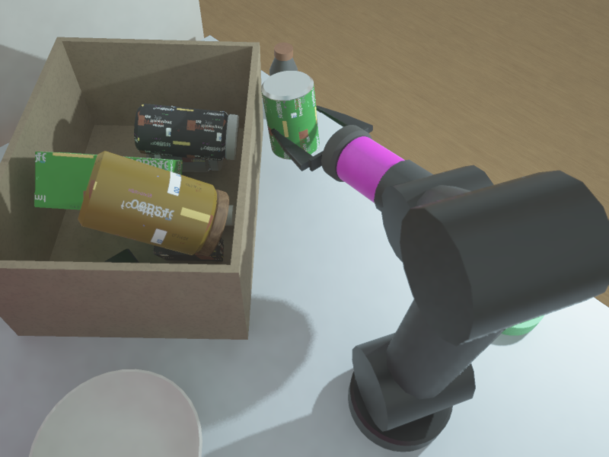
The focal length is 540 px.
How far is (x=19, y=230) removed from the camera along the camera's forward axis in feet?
2.260

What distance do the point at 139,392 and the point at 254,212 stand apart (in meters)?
0.286

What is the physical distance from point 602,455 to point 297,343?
1.269ft

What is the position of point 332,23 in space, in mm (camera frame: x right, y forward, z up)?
(124, 2435, 915)

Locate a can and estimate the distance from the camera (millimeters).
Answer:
[291, 110], 743 millimeters

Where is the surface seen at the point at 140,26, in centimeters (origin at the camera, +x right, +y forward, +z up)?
(-30.5, 101.2, 37.6)

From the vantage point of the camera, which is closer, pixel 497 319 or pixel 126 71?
pixel 497 319

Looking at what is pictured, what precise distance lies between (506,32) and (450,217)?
2.420m

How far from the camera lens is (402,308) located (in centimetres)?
74.9

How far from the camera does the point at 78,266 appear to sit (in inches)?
22.70

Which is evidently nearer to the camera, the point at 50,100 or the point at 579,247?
the point at 579,247

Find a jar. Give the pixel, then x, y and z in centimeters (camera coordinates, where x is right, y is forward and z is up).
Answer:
[153,206], at (-16.1, 58.1, 2.4)

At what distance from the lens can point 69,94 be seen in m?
0.832

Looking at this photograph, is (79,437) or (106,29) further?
(106,29)

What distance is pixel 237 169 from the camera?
2.904 ft

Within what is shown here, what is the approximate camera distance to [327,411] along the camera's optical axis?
66.3cm

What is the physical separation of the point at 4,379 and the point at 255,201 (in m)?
0.396

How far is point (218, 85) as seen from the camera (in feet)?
2.840

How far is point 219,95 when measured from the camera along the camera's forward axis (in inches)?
34.72
